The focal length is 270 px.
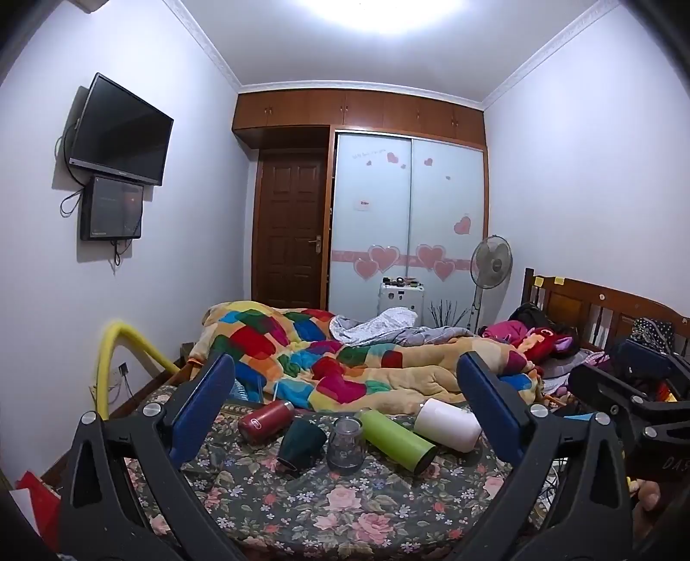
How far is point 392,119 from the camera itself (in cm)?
218.7

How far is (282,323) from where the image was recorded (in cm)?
117.2

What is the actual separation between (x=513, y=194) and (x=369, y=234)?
1.351 m

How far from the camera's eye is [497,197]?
2.115m

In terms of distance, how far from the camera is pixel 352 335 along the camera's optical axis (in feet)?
4.052

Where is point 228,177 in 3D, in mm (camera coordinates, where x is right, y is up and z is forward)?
(-1184, 1019, 2351)

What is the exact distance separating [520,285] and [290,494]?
2.072 meters

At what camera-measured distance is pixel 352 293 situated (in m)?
2.445

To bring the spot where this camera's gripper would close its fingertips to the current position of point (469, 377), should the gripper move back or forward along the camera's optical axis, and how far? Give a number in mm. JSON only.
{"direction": "back", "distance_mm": 35}

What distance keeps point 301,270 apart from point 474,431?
2.759m

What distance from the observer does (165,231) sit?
1.451 m

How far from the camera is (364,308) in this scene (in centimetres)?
245.1

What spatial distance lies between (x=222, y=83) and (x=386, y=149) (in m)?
1.699

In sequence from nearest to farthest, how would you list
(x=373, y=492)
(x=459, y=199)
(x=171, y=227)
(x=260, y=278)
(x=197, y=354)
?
(x=373, y=492), (x=197, y=354), (x=171, y=227), (x=459, y=199), (x=260, y=278)

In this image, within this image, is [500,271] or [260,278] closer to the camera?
[500,271]

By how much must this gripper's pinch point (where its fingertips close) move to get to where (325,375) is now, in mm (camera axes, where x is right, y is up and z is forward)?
(-68, -287, 707)

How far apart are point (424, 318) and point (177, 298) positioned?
2124 millimetres

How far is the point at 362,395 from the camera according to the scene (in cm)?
78.8

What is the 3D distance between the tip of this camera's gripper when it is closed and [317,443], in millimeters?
388

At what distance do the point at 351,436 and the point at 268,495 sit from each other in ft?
0.597

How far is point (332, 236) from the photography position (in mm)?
2390

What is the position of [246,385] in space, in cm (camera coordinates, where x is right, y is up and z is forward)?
(-31.8, -33.9, 75.4)

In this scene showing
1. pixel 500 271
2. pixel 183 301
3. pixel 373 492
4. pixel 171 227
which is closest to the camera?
pixel 373 492

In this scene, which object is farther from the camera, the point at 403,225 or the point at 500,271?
the point at 403,225

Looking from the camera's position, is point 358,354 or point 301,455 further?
point 358,354

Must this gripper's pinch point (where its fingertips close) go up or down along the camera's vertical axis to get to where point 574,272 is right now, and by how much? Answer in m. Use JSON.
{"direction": "up", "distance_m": 0.072}

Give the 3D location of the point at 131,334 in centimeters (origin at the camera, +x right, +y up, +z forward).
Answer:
(-116.7, -30.5, 106.4)
